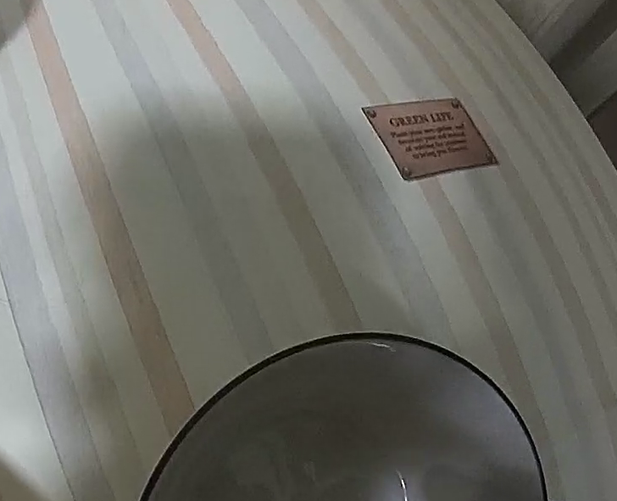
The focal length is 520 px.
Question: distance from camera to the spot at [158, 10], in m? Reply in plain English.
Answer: The spot at [158, 10] sits 0.277m from the camera.

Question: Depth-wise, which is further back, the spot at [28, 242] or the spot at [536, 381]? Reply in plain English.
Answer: Of the spot at [28, 242] and the spot at [536, 381], the one sitting further away is the spot at [536, 381].

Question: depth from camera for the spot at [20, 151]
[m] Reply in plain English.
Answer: In camera coordinates, the spot at [20, 151] has a depth of 0.218m.

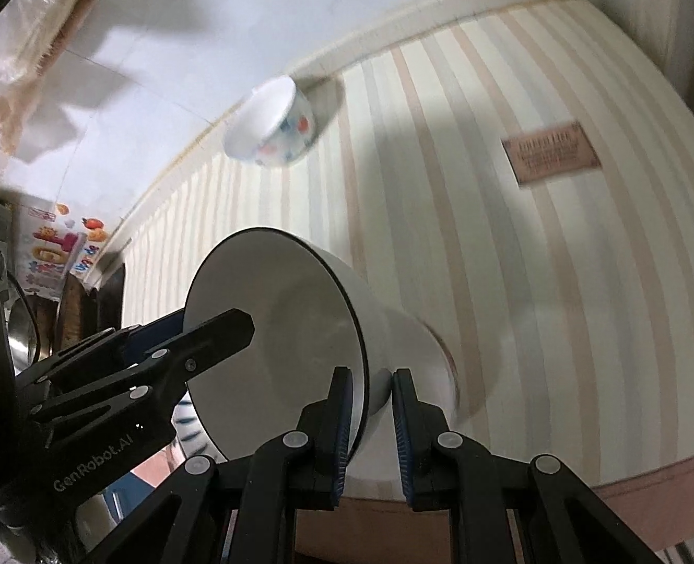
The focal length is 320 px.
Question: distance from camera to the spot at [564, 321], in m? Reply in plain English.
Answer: The spot at [564, 321] sits 0.179m from the camera.

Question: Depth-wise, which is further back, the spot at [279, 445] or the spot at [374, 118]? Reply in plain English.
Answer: Of the spot at [279, 445] and the spot at [374, 118], the one sitting further away is the spot at [374, 118].

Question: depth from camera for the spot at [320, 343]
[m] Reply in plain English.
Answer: In camera coordinates, the spot at [320, 343] has a depth of 0.171m.

